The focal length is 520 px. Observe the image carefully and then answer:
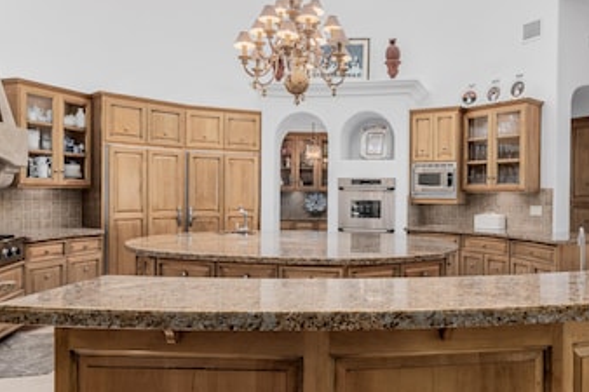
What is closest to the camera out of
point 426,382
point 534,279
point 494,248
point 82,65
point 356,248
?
point 426,382

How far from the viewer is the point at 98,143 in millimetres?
6661

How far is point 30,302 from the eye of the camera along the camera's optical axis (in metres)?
1.27

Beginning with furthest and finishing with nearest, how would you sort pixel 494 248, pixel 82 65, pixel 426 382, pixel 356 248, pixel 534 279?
pixel 82 65, pixel 494 248, pixel 356 248, pixel 534 279, pixel 426 382

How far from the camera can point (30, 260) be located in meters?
5.10

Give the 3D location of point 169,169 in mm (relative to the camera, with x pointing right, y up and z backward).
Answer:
(-1579, 327, -7106)

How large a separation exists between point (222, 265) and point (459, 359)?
2837mm

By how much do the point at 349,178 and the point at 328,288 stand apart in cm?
591

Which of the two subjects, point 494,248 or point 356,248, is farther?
point 494,248

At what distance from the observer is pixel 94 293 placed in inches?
54.2

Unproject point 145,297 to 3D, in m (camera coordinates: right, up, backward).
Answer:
(-0.35, -0.25, -1.32)

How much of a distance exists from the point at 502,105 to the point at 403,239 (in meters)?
2.69

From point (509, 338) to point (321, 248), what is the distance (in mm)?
2744

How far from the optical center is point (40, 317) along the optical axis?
119 centimetres

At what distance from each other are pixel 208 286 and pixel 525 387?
87 cm

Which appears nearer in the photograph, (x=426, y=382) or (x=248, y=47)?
(x=426, y=382)

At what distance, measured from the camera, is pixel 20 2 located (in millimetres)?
6244

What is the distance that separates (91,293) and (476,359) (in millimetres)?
971

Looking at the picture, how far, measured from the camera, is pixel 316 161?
9473 mm

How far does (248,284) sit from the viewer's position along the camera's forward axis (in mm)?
1507

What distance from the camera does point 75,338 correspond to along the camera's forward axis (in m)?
1.30

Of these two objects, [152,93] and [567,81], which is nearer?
[567,81]

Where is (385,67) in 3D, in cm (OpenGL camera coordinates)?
(133, 182, -741)
